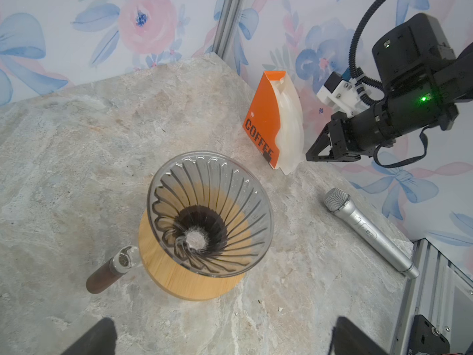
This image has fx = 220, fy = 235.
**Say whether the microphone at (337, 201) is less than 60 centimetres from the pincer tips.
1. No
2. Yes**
2. Yes

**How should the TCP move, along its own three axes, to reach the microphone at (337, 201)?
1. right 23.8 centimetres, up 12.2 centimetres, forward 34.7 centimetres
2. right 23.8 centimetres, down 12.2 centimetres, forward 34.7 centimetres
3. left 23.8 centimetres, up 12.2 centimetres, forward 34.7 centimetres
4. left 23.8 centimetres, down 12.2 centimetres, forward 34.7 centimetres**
2. right 23.8 centimetres, down 12.2 centimetres, forward 34.7 centimetres

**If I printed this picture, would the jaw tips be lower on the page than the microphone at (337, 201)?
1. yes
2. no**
1. yes

